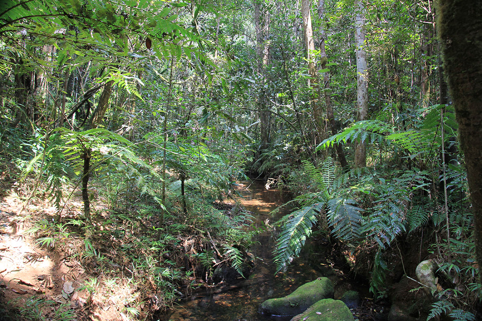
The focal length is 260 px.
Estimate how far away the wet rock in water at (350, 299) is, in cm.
360.4
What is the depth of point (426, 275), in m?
2.805
